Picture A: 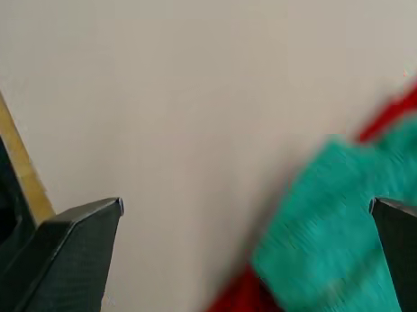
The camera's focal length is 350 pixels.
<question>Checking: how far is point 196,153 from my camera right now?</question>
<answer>187 mm</answer>
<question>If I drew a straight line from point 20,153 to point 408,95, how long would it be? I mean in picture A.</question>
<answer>227 mm</answer>
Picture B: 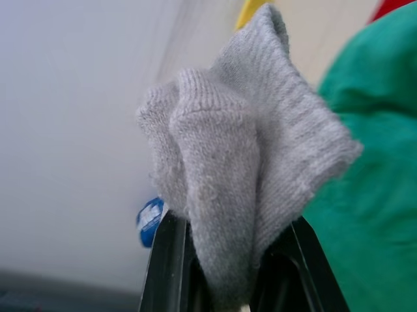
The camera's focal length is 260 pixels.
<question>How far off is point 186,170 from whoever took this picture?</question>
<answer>61 mm</answer>
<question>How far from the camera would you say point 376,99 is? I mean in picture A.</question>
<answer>227 mm</answer>
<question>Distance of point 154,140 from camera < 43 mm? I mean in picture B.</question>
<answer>no</answer>
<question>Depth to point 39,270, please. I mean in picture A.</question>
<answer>62 mm</answer>
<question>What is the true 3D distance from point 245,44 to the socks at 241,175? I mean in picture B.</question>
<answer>46 mm</answer>
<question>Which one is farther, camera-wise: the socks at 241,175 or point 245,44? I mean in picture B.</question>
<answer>point 245,44</answer>
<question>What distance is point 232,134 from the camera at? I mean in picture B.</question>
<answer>61 mm</answer>
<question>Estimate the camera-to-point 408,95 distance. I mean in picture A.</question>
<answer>219 mm</answer>
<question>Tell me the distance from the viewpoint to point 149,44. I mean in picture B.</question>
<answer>688 mm</answer>
